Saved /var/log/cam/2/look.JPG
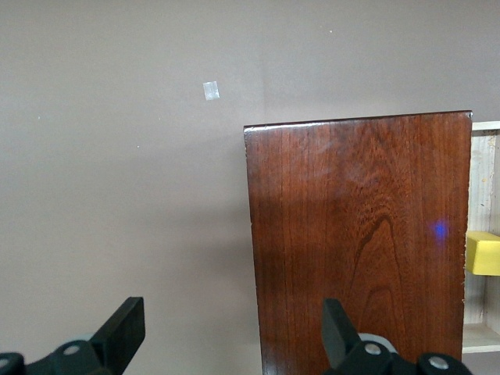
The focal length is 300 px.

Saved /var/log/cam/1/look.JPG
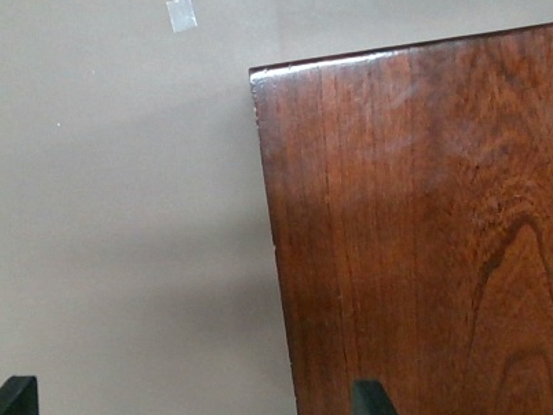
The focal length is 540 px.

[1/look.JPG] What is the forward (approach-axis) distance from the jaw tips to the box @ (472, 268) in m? 0.173m
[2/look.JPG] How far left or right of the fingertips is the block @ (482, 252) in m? Right: 0.318m
